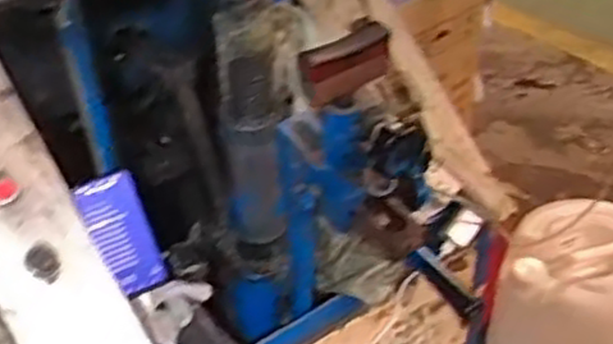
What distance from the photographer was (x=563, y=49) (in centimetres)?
260.1

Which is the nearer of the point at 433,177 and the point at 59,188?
the point at 59,188

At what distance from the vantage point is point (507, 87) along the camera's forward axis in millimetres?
2479

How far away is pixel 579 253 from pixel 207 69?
76.2 centimetres

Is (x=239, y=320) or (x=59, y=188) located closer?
(x=59, y=188)

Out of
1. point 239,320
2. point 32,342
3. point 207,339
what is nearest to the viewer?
point 32,342

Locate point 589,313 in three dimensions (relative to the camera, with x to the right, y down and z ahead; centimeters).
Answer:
(48.4, 24.3, 142.4)

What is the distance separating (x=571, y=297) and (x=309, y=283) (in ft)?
1.93

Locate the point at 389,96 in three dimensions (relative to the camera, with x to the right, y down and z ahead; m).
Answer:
(0.112, -0.101, 1.126)

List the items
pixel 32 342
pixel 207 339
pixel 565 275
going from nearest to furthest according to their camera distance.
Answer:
1. pixel 32 342
2. pixel 207 339
3. pixel 565 275

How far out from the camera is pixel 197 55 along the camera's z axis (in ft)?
3.93

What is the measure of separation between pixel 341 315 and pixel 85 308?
1.028ft

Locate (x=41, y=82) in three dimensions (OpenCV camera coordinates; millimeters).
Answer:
(-369, -125, 1153)

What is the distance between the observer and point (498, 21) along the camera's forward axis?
102.32 inches

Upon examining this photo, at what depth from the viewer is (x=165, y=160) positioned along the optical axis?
1313mm

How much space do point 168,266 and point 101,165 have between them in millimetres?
165

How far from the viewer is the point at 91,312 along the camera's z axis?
3.058ft

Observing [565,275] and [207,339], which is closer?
[207,339]

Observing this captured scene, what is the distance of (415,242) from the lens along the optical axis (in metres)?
0.74

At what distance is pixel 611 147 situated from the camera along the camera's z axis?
2313 millimetres

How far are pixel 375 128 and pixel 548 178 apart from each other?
1571 millimetres

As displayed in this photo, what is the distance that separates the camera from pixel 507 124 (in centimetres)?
231.3

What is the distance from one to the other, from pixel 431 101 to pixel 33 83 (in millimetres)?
553
